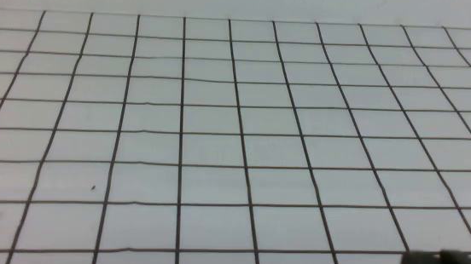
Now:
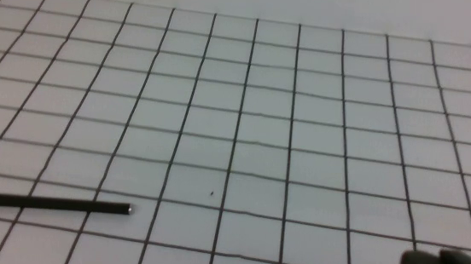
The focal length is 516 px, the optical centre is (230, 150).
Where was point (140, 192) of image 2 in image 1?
[4, 197]
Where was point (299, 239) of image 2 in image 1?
[198, 222]
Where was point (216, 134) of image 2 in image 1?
[97, 127]
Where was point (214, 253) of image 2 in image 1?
[98, 251]
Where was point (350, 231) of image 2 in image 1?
[252, 206]
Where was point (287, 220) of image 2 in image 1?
[182, 205]
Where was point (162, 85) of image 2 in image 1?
[32, 84]
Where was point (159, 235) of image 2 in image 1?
[29, 241]
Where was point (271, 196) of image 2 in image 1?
[163, 182]
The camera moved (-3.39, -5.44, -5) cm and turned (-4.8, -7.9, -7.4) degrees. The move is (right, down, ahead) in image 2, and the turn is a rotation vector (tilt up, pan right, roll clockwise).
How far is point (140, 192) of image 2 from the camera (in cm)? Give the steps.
In image 1: (4, 197)
Lens distortion: small
With the camera's turn undone = (4, 197) rotated by (4.8, 7.9, 7.4) degrees = (83, 129)
Shift in y = 129 - 192 = -63 px
Pixels from centre = 129 - 150 = -21 px
Depth = (focal length · move down - pixels from centre · move ahead) / shift = (516 · (-5.44) - (-21) · (-5)) / (-63) = (-2807.04 - 105) / (-63) = -2912.04 / (-63) = 46.2 cm
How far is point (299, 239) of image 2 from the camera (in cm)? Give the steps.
In image 1: (198, 222)
Lens distortion: small
With the camera's turn undone = (198, 222) rotated by (4.8, 7.9, 7.4) degrees = (263, 178)
Shift in y = 178 - 239 = -61 px
Pixels from centre = 178 - 150 = 28 px
Depth = (focal length · move down - pixels from centre · move ahead) / shift = (516 · (-5.44) - 28 · (-5)) / (-61) = (-2807.04 - (-140)) / (-61) = -2667.04 / (-61) = 43.7 cm
